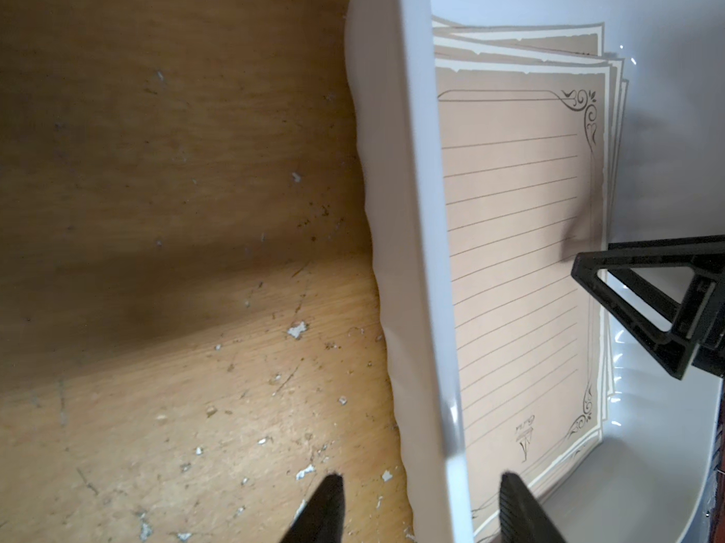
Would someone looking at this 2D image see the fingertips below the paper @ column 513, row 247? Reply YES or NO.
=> YES
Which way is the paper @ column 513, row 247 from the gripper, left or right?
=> right
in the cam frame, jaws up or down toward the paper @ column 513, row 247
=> up
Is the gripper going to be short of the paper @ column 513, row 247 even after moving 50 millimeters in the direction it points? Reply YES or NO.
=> YES
